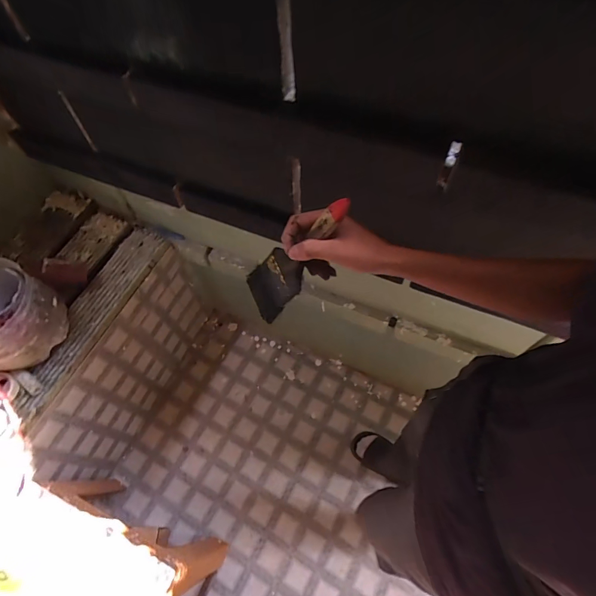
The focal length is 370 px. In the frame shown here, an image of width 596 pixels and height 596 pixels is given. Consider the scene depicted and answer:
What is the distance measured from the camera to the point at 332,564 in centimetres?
119.5

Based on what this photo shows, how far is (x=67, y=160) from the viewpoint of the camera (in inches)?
42.01

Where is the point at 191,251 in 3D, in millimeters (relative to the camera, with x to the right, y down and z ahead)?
(-349, -151, 1205)

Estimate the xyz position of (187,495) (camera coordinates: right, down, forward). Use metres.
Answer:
(-0.391, 0.702, 1.306)

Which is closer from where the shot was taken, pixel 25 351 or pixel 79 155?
pixel 25 351

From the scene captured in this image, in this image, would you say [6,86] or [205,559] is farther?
[205,559]

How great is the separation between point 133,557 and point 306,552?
583mm

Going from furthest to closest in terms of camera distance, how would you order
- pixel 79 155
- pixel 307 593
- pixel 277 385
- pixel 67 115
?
pixel 277 385 > pixel 307 593 > pixel 79 155 > pixel 67 115

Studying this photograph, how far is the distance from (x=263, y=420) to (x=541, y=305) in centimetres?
118.7

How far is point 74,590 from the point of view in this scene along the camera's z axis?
82.8cm

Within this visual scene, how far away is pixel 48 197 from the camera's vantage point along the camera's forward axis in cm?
118.0

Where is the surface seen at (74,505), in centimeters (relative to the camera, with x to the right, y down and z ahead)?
(-56.0, 51.9, 92.1)

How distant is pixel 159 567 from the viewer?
0.855 meters

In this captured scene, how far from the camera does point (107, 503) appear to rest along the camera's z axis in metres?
1.282

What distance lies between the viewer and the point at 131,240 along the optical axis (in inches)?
45.73

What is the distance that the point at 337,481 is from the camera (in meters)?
1.324

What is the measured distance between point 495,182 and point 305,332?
1011 millimetres

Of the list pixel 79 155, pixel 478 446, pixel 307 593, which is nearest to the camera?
pixel 478 446

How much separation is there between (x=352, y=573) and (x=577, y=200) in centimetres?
123.1

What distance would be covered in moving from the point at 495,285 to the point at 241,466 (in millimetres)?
1203

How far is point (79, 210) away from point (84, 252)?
0.148 m

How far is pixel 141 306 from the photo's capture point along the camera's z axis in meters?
1.164

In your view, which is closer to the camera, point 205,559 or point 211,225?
point 211,225
